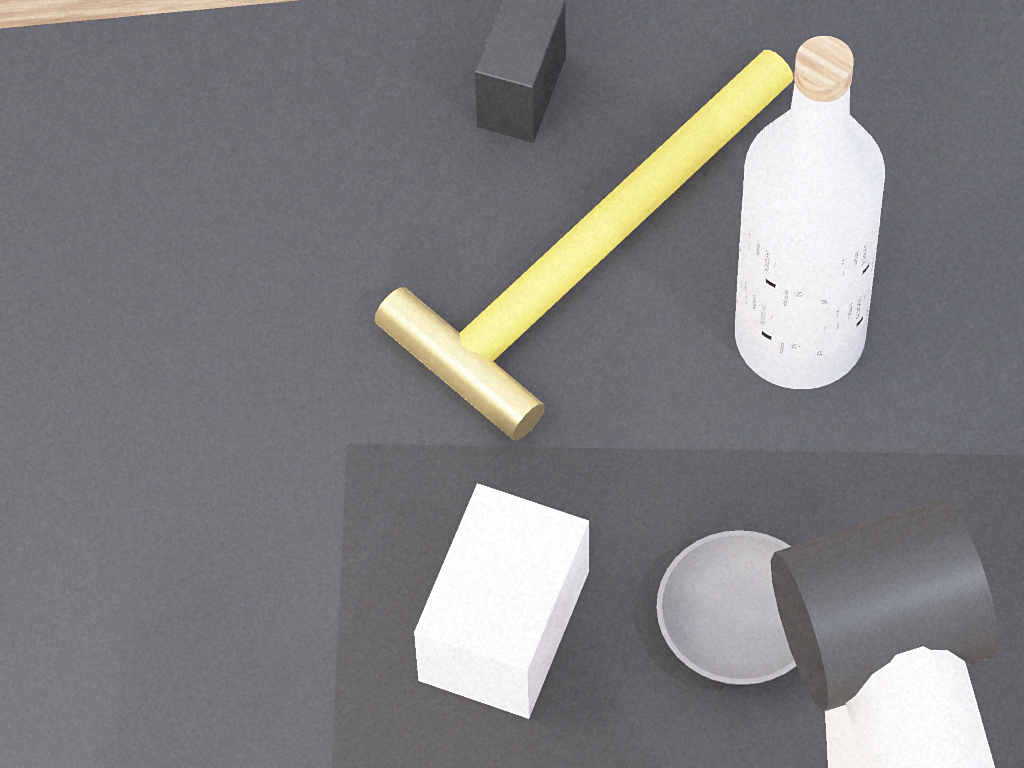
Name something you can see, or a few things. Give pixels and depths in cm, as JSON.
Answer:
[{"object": "hammer", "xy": [571, 258], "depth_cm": 258.0}, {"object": "box", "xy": [502, 600], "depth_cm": 243.5}]

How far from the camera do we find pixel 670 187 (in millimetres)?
2608

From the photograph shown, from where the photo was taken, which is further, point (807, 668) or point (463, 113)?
point (463, 113)

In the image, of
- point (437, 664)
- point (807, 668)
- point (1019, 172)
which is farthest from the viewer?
point (1019, 172)

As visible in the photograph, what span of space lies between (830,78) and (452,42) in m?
0.42

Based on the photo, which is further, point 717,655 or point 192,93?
point 192,93

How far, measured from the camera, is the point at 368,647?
2.50 metres

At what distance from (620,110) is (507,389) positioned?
0.21 m

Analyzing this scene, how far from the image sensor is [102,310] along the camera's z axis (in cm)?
259.8

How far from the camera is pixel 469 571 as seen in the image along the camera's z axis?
244.3cm

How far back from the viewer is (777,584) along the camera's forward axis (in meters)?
2.14

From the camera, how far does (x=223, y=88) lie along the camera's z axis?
104.94 inches

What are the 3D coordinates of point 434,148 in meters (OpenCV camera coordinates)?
(-0.046, -0.139, 2.644)

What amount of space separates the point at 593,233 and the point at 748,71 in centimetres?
14.3

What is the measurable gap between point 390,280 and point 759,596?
0.29 metres

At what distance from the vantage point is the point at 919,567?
82.26 inches

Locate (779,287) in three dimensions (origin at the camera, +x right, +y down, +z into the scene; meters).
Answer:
(0.148, -0.053, 2.467)

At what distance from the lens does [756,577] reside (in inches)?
98.73
